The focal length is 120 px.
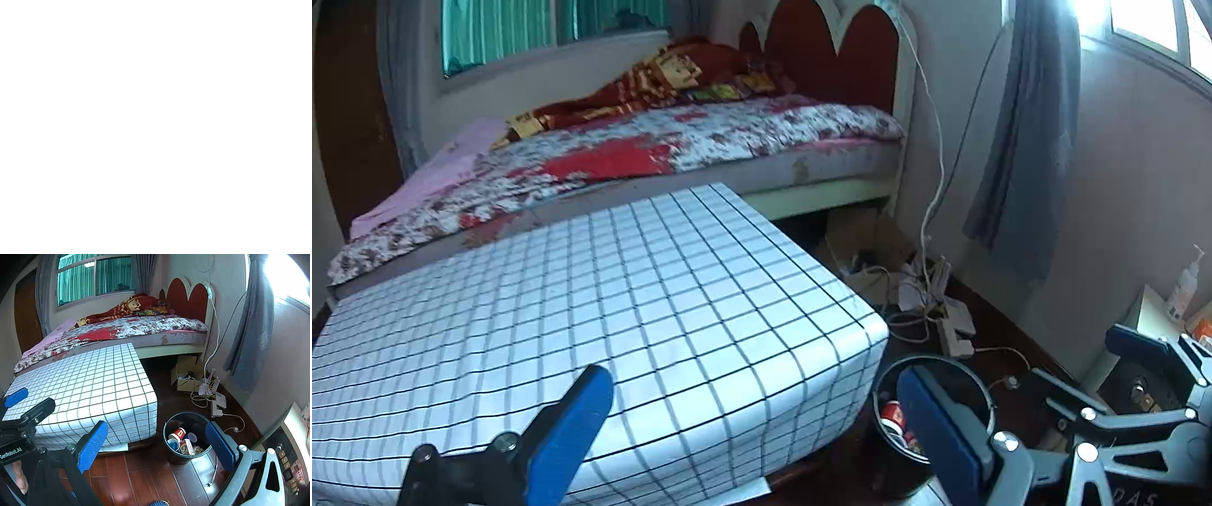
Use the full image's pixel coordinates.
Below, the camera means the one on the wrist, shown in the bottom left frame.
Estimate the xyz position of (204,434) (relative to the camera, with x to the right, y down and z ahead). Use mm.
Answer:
(252, 244, 544)

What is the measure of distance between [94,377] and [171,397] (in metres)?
0.658

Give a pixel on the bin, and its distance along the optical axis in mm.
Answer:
(168,450), 443 mm

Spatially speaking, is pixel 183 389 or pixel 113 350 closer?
pixel 113 350

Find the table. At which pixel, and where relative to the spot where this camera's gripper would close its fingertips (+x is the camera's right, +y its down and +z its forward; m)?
(87,380), offset (-0.284, -0.066, 0.307)

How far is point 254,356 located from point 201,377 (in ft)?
1.734

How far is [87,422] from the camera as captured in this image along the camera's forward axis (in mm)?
317

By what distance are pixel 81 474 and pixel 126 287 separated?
259.9 cm

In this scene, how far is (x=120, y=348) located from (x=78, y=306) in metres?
1.826

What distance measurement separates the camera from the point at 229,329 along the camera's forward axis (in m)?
0.733

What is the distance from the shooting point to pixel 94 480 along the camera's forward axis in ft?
1.469

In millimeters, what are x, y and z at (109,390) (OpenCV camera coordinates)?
(-159, 12, 385)

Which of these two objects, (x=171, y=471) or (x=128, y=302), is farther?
(x=128, y=302)

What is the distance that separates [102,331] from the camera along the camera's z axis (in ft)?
2.455

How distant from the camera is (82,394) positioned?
0.370 metres

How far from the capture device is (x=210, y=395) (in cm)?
92.3

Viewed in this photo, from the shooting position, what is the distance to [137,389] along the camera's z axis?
0.388 meters

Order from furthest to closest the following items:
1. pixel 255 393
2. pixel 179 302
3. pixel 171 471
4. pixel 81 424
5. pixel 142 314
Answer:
pixel 142 314, pixel 179 302, pixel 255 393, pixel 171 471, pixel 81 424

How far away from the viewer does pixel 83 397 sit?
0.362 meters
